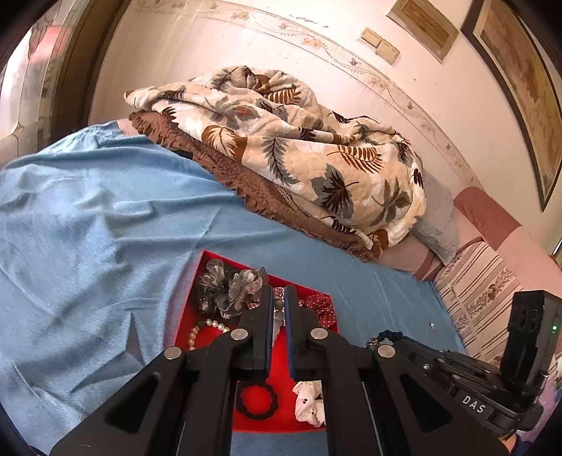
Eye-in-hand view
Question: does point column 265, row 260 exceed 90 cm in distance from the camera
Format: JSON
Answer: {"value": false}

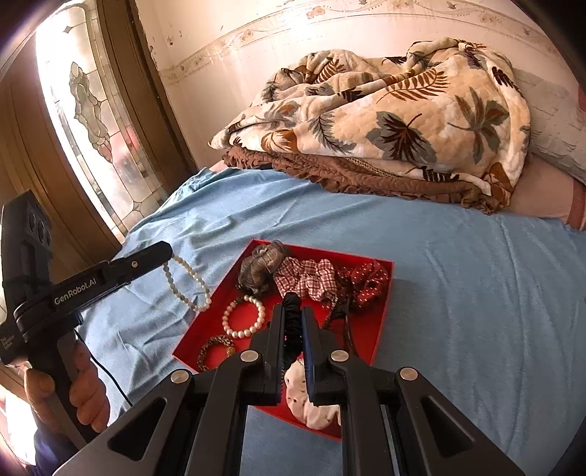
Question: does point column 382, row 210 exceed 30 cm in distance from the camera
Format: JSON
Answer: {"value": true}

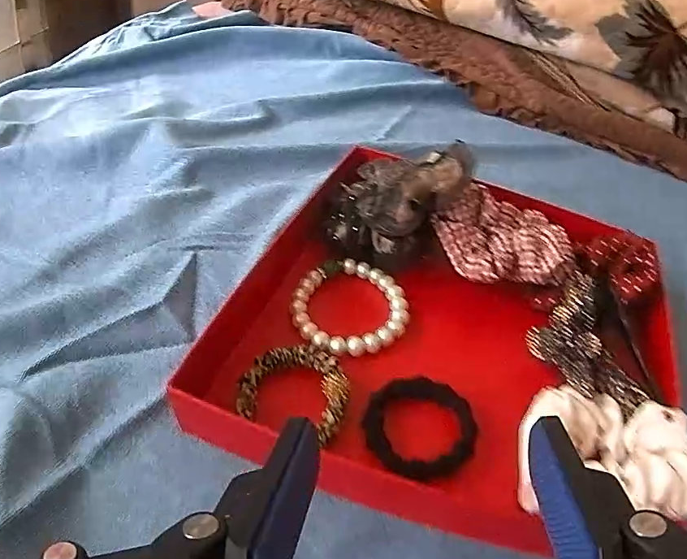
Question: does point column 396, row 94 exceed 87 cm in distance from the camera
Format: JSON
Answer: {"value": false}

